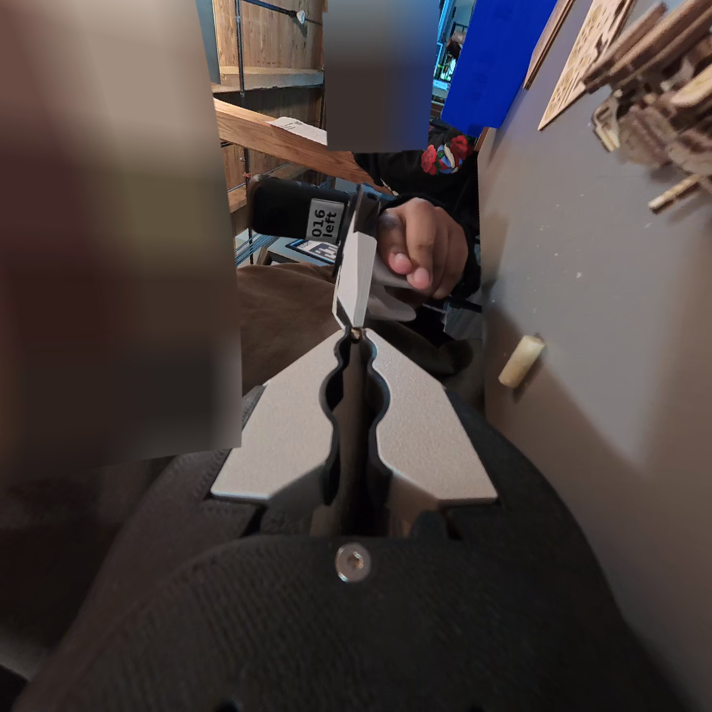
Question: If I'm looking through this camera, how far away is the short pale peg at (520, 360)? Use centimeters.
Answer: approx. 14.0 centimeters

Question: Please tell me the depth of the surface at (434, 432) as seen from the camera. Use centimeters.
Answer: approx. 7.9 centimeters

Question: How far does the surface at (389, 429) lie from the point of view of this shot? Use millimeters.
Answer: approx. 80 millimeters

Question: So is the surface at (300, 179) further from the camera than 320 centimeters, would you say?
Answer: yes

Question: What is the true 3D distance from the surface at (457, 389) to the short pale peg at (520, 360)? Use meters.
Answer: approx. 0.085 meters

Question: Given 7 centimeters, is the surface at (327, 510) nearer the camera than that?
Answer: no

